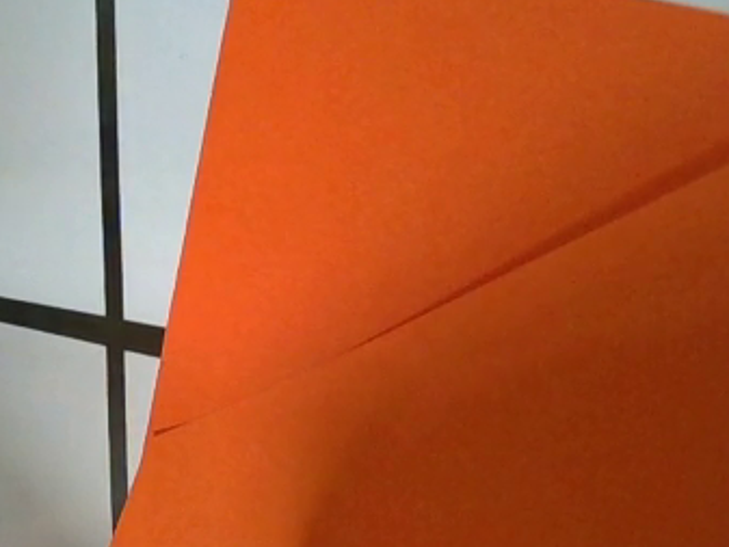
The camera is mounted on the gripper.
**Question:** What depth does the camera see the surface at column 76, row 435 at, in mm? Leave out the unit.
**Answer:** 117

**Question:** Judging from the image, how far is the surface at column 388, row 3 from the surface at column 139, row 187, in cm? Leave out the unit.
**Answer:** 4.1

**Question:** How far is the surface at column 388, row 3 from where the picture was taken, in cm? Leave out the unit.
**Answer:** 7.8

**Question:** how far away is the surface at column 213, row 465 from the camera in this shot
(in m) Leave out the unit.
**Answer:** 0.096

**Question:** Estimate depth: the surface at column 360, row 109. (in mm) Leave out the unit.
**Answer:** 80

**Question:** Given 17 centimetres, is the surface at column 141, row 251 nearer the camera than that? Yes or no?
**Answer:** yes

